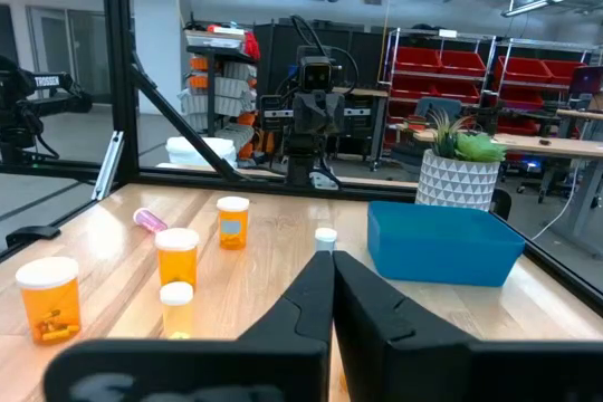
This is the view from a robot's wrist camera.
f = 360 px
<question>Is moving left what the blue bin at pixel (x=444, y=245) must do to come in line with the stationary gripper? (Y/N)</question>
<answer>Y.</answer>
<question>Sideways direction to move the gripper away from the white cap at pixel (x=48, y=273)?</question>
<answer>Right.</answer>
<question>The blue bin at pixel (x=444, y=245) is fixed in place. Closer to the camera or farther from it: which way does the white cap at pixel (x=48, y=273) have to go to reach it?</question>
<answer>Farther.</answer>
